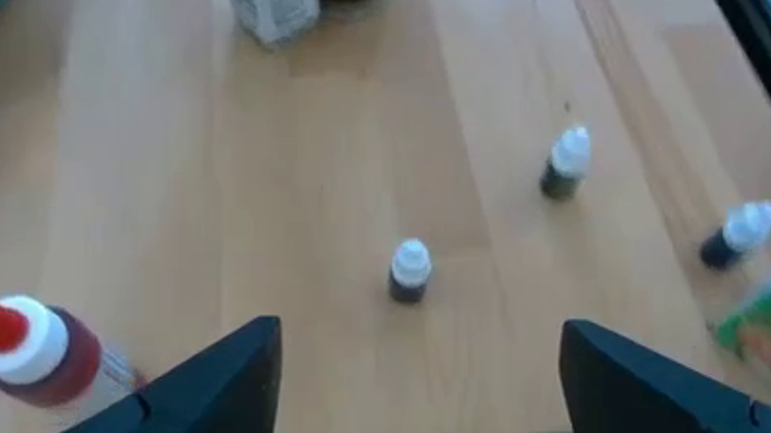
Query: Given the location of the ribbed white cap seen at (414, 265), what camera-frame translation (left/right, up/down, forward/back) would bring the red-capped bottle seen at (43, 358) to it?
Result: 13.2cm right, 2.8cm up, 7.2cm forward
Query: Moving the ribbed white cap seen at (414, 265) horizontally to reach the white-capped bottle seen at (744, 232): right or left?
Result: right
Query: If the camera-carrying gripper advances 7cm, do the fingertips stop short of the point even with the white-capped bottle seen at (744, 232)?
Result: yep
Query: Which way in the image, up or down, should the robot move the red-capped bottle seen at (43, 358) to put it at the white-capped bottle seen at (744, 232)?
Result: up
